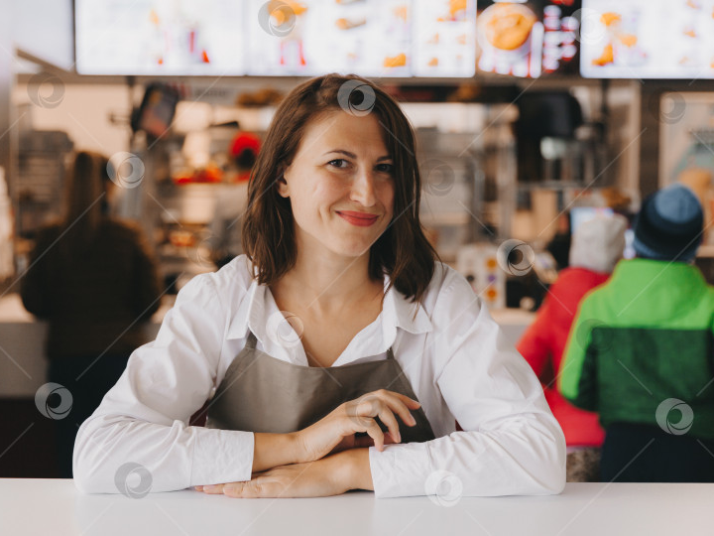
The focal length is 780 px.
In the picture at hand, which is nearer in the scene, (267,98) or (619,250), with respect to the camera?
(619,250)

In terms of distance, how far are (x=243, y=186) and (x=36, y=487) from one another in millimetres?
2733

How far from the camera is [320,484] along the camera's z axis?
1.17 m

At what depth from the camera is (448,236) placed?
3.97 meters

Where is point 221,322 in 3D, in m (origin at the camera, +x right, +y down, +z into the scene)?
(-0.25, 0.10, 1.44)

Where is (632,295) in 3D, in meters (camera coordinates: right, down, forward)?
(0.71, 0.07, 2.02)

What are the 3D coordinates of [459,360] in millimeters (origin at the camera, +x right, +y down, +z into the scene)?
(185, 167, 1407)

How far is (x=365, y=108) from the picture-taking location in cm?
145

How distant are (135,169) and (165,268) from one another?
20.2 inches

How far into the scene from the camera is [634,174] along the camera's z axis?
4.08 metres

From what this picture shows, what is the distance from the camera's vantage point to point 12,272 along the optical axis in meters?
3.69

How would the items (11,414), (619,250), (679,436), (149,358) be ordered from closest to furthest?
(149,358)
(679,436)
(619,250)
(11,414)

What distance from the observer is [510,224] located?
13.1 ft

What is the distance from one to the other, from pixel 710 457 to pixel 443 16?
2507mm

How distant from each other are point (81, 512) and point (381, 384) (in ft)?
1.90

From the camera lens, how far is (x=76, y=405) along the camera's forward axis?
3.07 metres

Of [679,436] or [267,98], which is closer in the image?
[679,436]

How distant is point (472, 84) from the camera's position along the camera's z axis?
156 inches

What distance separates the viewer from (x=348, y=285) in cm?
154

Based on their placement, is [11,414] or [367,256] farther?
[11,414]

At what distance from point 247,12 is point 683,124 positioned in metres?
2.30

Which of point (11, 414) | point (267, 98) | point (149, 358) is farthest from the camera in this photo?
point (267, 98)

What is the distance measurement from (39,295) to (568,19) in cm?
272
